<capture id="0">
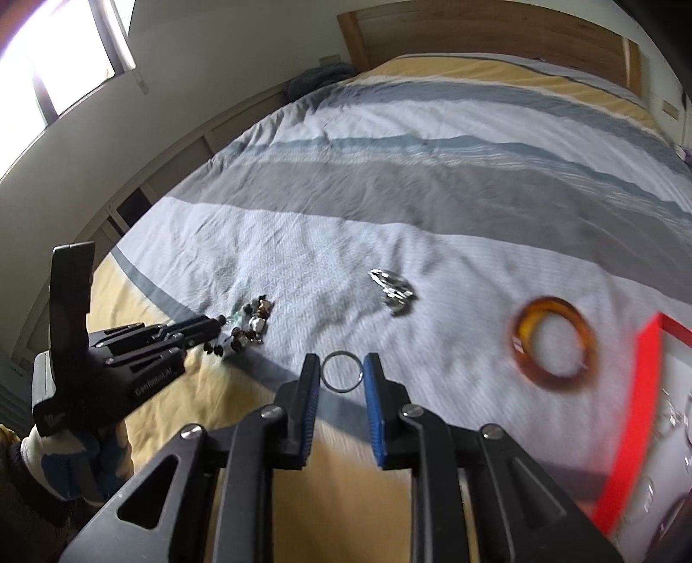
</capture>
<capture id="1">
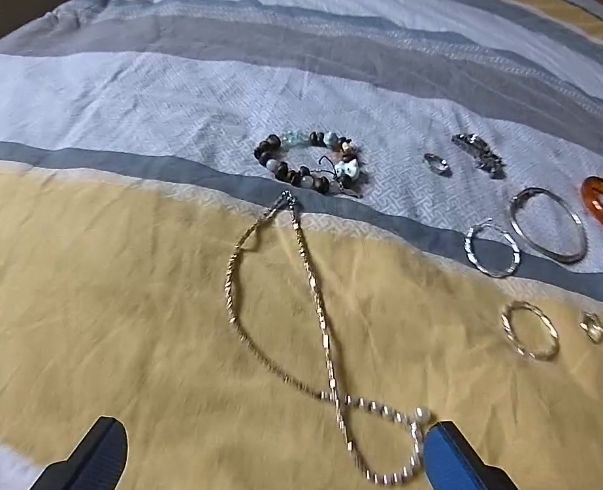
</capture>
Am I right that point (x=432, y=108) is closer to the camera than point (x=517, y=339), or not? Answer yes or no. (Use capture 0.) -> no
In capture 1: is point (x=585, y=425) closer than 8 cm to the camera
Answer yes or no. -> no
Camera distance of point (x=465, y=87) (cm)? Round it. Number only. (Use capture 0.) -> 64
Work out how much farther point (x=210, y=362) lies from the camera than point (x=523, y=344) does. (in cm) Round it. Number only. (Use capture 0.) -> 7
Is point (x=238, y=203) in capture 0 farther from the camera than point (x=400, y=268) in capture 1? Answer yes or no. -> yes
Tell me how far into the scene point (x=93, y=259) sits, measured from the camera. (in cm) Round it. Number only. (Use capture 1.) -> 20
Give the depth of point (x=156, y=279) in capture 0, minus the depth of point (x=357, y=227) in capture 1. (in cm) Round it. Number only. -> 10
